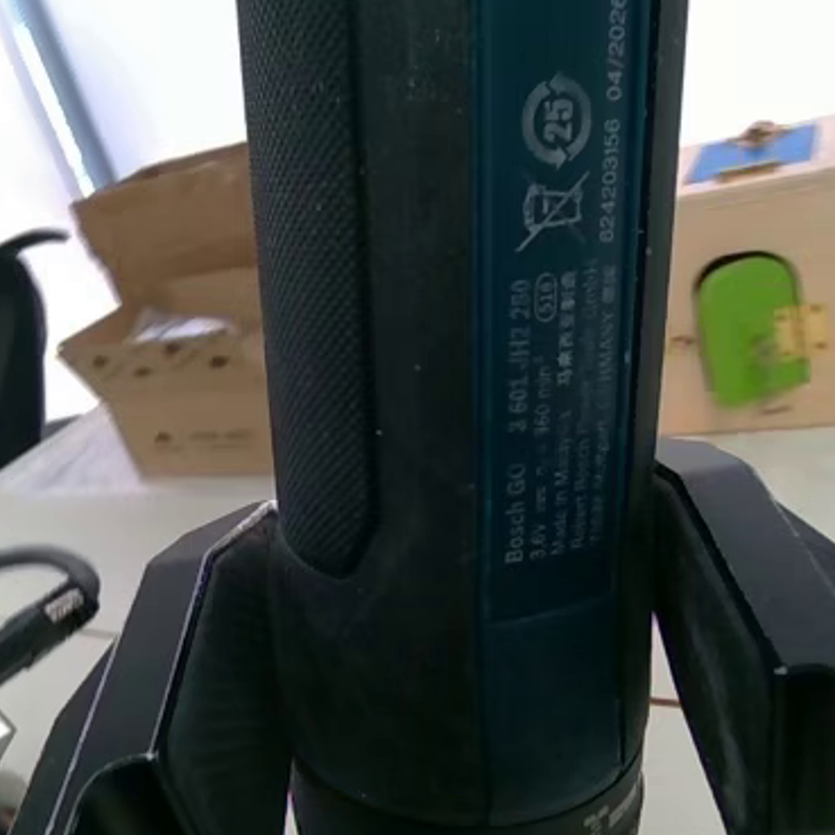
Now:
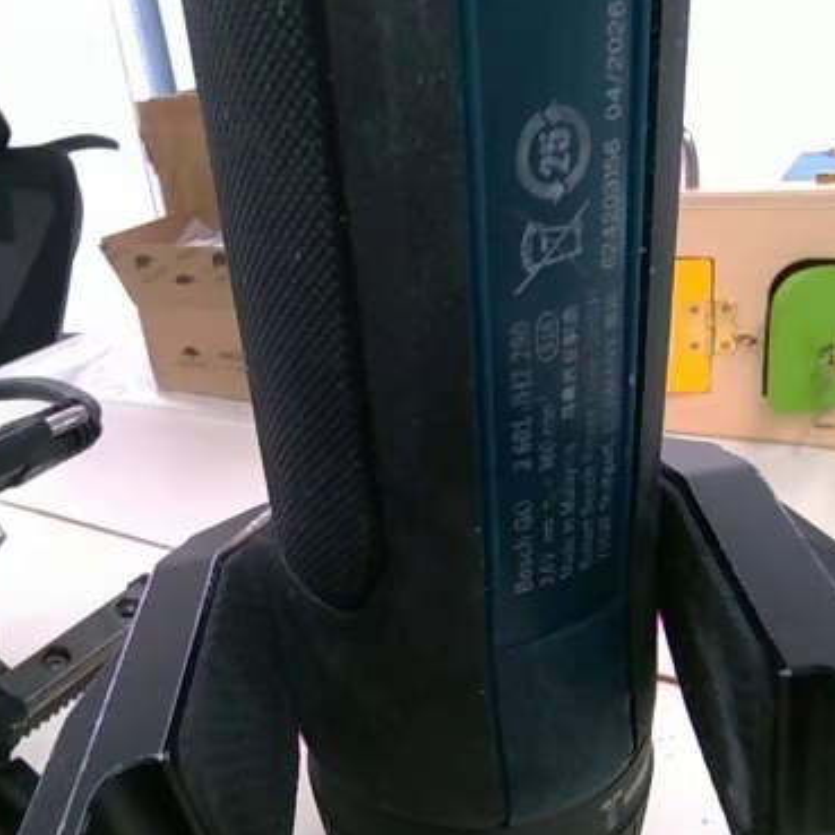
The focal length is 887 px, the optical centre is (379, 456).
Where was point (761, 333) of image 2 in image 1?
[695, 332]
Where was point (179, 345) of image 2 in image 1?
[152, 431]
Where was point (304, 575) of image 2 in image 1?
on the gripper
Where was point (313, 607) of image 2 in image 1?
on the gripper
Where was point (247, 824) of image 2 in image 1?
on the gripper
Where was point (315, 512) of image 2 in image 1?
on the gripper
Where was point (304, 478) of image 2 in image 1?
on the gripper
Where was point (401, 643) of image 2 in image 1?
on the gripper
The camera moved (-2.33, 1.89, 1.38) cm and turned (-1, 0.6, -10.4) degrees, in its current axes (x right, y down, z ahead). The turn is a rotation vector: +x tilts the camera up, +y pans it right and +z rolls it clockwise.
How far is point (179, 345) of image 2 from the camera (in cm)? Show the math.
Same point in image 1: (152, 431)
Lens distortion: small
Without the rotation = (152, 431) rotated by (1, -0.6, 10.4) degrees = (152, 374)
Parallax in y = 374 - 345 = 29 px
Pixels from centre = 374 - 456 = -82 px
Depth = (focal length * move down - pixels from centre * move ahead) / parallax = (887 * 1.89 - (-82) * 1.38) / 29 = (1676.43 - (-113.16)) / 29 = 1789.59 / 29 = 61.7 cm
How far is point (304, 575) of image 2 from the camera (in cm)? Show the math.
Same point in image 1: it moves with the camera, so can't triangulate
Estimated depth ~ 7.7 cm
